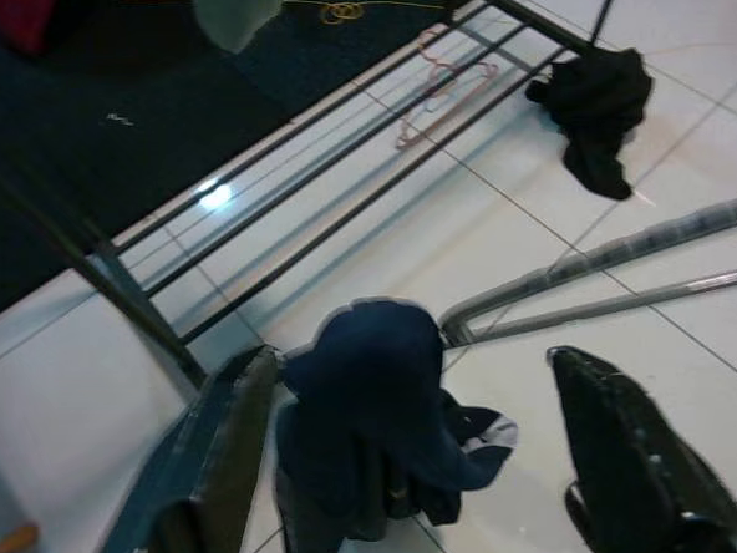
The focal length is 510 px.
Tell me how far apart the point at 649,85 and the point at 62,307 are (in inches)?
47.64

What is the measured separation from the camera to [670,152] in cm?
106.1

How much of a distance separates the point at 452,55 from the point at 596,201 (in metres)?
0.478

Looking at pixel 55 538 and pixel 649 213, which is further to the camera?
pixel 649 213

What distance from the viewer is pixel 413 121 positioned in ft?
3.547

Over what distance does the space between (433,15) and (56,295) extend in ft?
3.374

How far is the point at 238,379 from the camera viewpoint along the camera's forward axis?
9.2 cm

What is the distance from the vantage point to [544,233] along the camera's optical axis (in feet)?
3.192

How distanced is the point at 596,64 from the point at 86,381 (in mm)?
1107

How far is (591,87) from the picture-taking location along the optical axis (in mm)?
988

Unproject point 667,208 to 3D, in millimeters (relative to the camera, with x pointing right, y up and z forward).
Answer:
(603, 137, 995)

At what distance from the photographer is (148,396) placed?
836 mm

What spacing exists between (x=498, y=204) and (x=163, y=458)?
0.983 m

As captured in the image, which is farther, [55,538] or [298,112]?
[298,112]

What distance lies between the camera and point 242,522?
0.085 meters

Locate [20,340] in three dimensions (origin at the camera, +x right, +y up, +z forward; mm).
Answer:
(-597, -110, 882)

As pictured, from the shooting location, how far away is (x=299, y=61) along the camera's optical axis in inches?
45.46

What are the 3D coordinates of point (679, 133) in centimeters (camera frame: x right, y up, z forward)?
(68.5, 31.4, 108.4)

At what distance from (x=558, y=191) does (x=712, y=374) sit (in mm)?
429

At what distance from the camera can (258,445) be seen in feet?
0.312
